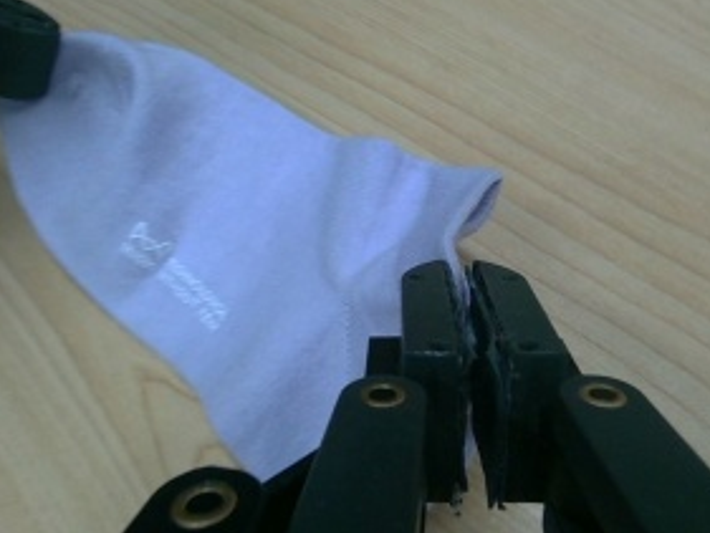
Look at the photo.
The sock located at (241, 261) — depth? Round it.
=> 16 centimeters
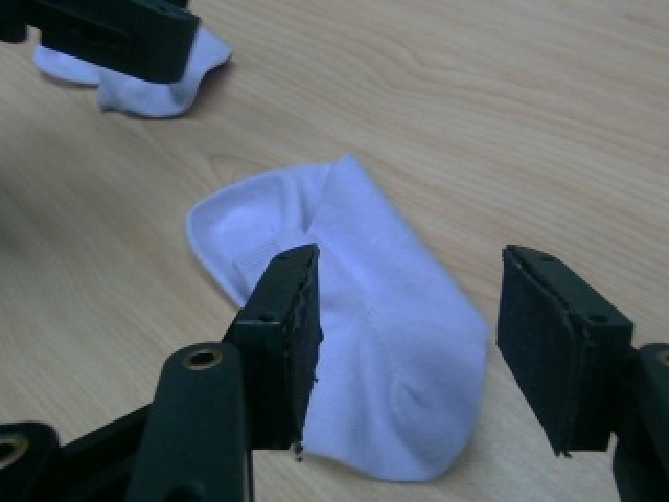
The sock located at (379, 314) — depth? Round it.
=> 16 centimeters
